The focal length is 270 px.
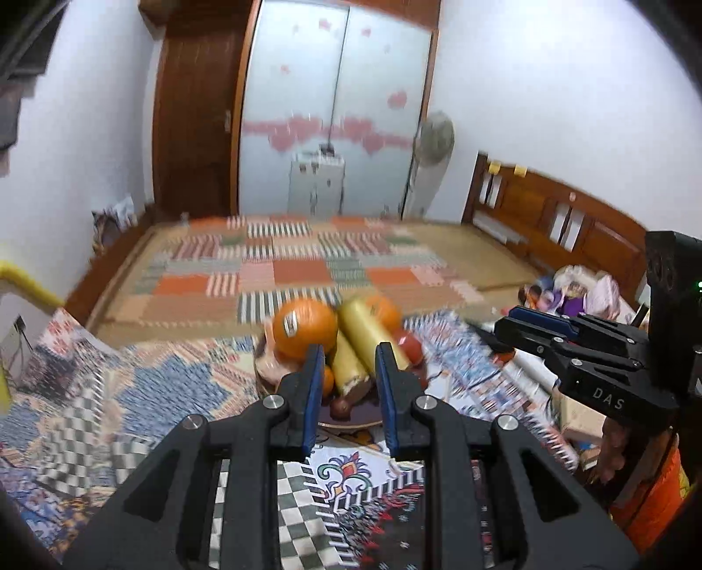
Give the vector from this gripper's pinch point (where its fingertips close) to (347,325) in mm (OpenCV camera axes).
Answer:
(-5, 11, 154)

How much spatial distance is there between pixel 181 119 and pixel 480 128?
8.272ft

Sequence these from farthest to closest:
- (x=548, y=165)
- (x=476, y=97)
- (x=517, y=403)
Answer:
(x=476, y=97), (x=548, y=165), (x=517, y=403)

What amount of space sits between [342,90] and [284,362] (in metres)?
2.119

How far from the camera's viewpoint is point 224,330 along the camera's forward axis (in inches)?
22.82

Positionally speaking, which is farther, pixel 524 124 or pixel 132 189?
pixel 132 189

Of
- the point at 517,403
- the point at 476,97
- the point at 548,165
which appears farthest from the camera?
the point at 476,97

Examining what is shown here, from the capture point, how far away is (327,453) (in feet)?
0.691

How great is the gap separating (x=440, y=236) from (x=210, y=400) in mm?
1342

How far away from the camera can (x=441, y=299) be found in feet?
2.713

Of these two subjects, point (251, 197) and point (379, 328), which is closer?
point (379, 328)

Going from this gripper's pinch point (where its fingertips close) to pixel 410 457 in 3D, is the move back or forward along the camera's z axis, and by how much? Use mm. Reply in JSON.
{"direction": "back", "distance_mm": 67}

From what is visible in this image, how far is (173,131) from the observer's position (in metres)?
1.822

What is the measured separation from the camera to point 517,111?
3.714 ft

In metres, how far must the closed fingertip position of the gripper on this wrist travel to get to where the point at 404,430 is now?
0.065

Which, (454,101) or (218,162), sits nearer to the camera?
(454,101)

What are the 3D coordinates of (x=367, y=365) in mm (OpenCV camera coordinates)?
(15, 81, 257)

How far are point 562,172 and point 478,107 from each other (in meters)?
0.815

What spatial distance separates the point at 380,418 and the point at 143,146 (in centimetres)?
290.8

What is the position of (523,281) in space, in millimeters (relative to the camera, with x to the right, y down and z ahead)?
(780, -4, 1053)

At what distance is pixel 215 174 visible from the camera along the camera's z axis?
7.199ft

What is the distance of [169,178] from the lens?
6.710 ft

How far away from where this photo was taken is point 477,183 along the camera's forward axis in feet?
5.071

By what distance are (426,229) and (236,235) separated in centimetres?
99.2

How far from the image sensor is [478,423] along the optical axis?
0.067m

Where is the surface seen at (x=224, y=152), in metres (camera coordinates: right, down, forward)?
(-1.191, -1.217, 2.116)

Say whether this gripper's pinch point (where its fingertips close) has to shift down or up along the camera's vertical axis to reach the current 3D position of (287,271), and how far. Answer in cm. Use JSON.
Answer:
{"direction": "up", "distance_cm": 7.0}
